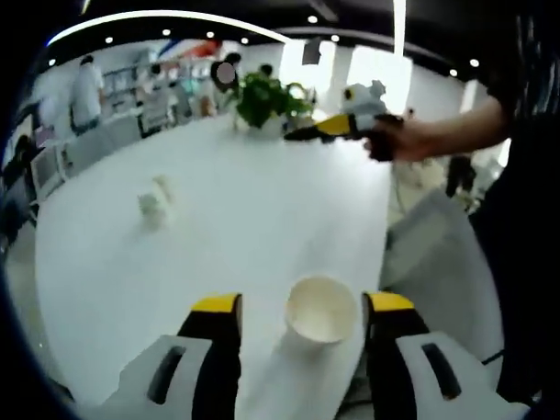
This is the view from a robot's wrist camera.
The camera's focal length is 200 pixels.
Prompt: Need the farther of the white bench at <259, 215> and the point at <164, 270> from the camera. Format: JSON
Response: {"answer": "white bench at <259, 215>"}

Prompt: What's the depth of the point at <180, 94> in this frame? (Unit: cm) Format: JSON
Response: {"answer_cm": 176.1}

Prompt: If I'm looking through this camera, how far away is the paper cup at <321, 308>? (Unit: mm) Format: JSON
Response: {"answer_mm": 181}

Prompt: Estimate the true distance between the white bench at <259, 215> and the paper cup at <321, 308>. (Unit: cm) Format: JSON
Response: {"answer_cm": 26.3}

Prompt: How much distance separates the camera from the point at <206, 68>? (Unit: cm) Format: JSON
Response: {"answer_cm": 396.0}

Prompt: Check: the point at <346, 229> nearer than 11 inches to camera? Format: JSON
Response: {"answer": false}

